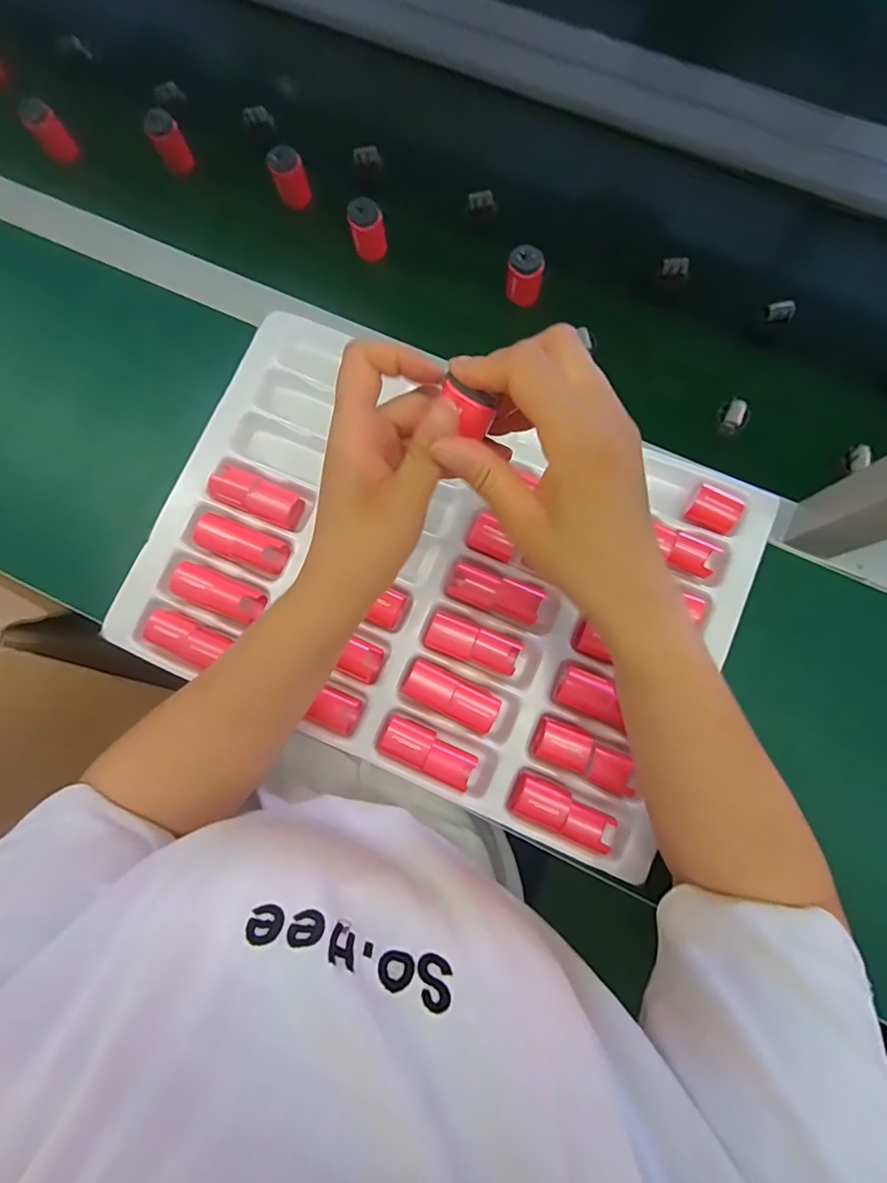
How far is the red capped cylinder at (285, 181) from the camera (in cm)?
48.9
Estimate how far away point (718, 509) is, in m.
0.396
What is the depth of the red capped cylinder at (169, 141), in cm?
49.4
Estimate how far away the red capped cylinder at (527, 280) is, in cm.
46.4
